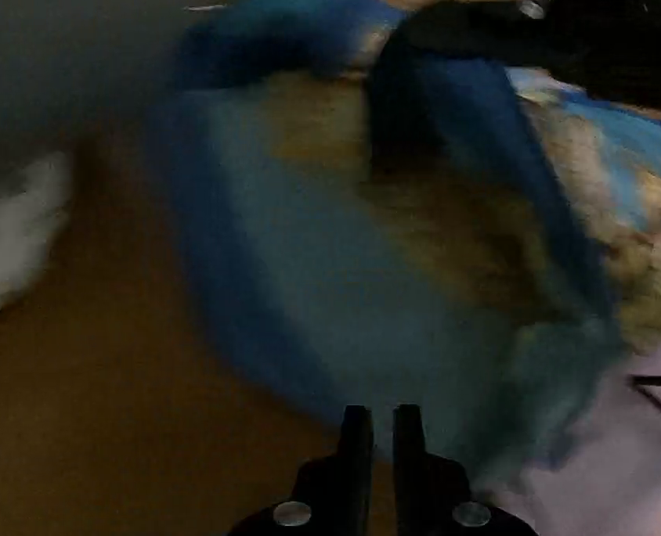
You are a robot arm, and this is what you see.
Estimate the distance from the camera to the spot at (x=517, y=398).
a) 0.21m
b) 0.73m
c) 0.11m
d) 0.39m
a
Which one is closer to the lens, the spot at (x=436, y=349) or the spot at (x=139, y=284), in this image?
a) the spot at (x=436, y=349)
b) the spot at (x=139, y=284)
b
Range to the spot at (x=311, y=148)?
a) 0.18m
b) 0.25m
c) 0.13m
b
Work out which of the spot at (x=186, y=465) and the spot at (x=241, y=256) is closer to the camera.
a) the spot at (x=186, y=465)
b) the spot at (x=241, y=256)
a
0.3m: is the spot at (x=360, y=321) farther than that from the camera?
a) No
b) Yes
a
Tell me the distance between the spot at (x=186, y=465) and the spot at (x=517, y=398).
a) 0.15m
b) 0.07m
c) 0.31m
a
